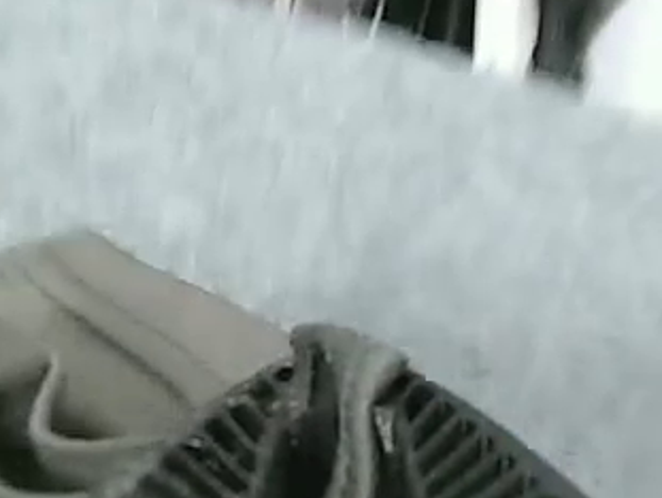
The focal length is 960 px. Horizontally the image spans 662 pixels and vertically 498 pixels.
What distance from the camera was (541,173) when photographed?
419 mm

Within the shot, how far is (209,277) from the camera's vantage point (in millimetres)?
370

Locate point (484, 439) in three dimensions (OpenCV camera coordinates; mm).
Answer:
(17, 22, 109)

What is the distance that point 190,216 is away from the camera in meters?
0.379

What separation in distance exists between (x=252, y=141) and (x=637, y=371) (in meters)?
0.184

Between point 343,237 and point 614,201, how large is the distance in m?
0.127

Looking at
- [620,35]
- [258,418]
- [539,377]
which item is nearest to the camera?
[258,418]

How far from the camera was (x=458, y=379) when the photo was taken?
37.4cm

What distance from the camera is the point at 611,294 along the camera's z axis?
1.321 feet

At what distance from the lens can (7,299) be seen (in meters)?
0.314

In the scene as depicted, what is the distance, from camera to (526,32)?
116.9 centimetres

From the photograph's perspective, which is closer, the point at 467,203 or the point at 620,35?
the point at 467,203

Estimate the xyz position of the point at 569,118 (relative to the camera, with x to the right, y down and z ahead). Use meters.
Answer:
(0.109, -0.060, 0.434)

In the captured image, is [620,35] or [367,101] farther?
[620,35]

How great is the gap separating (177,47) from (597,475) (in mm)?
242

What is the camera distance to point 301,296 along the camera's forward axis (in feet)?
1.226

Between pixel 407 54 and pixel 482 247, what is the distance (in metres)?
0.096

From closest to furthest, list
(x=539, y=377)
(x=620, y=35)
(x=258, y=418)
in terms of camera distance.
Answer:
(x=258, y=418), (x=539, y=377), (x=620, y=35)

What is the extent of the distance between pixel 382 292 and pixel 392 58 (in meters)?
0.111

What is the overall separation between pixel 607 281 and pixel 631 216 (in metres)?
0.036

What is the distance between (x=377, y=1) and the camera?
1.249 metres

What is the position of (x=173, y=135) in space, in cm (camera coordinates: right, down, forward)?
(-6.2, -4.5, 39.1)
